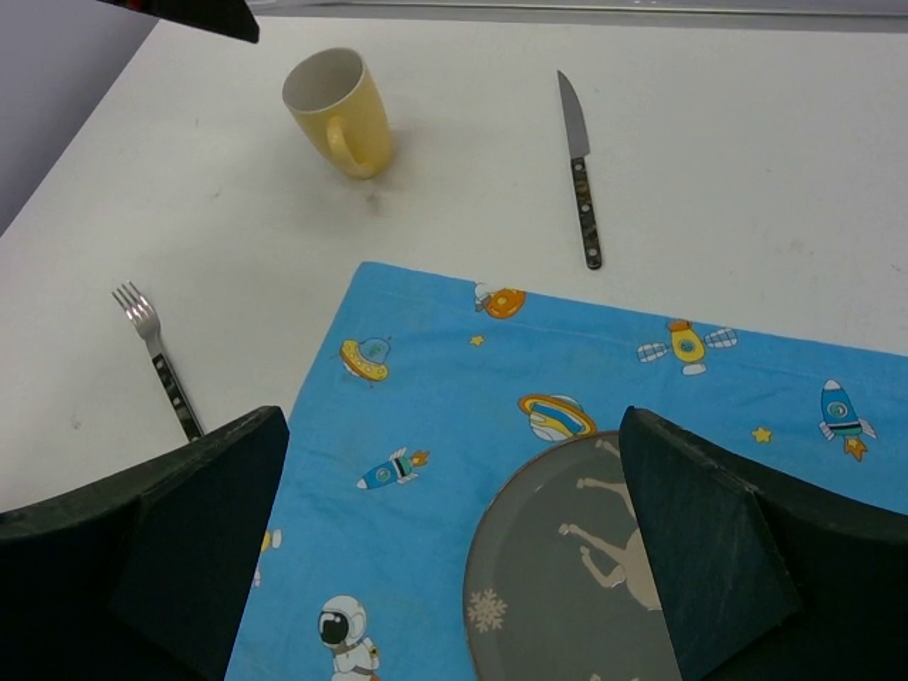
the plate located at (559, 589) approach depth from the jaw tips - 0.031 meters.
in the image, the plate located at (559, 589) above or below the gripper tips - Below.
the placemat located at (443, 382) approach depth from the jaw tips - 0.184 meters.
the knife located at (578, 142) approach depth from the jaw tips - 0.392 meters.
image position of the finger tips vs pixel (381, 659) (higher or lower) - Higher.
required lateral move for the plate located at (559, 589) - Right.
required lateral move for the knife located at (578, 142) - Right.
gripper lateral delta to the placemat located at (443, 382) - 0.006 meters to the left.
